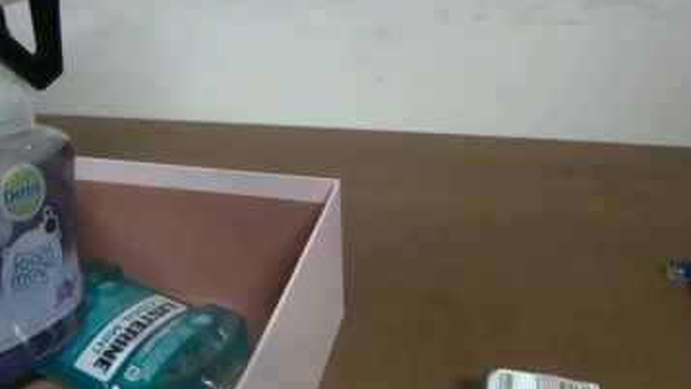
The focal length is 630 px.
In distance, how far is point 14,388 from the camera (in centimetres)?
33.4

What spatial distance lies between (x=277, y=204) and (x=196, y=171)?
4.9 cm

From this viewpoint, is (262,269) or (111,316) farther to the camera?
(262,269)

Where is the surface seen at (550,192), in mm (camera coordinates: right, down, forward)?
(171, -2, 518)

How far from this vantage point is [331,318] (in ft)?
1.13

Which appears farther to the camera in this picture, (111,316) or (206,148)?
(206,148)

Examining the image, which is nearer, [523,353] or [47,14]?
[47,14]

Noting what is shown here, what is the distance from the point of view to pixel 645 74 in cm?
57.5

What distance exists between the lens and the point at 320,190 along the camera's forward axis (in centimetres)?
34.1

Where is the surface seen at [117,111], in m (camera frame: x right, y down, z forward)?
(-0.243, -0.089, 0.678)

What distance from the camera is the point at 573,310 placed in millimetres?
385

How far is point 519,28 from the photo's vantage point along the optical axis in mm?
575

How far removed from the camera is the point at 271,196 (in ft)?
1.15

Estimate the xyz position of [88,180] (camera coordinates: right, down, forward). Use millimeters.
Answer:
(-150, -8, 371)

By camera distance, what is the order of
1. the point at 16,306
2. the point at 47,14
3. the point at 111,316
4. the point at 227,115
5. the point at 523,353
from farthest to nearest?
the point at 227,115
the point at 523,353
the point at 111,316
the point at 16,306
the point at 47,14

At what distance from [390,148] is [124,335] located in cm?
34.3

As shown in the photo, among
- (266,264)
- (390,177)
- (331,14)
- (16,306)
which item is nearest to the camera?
(16,306)

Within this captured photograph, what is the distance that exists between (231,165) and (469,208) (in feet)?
0.72

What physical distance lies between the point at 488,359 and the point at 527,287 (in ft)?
0.25

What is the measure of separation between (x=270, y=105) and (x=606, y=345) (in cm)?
41.0

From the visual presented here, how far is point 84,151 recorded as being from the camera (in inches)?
23.73

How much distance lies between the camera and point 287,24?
1.989ft

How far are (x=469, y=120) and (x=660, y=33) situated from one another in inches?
7.43
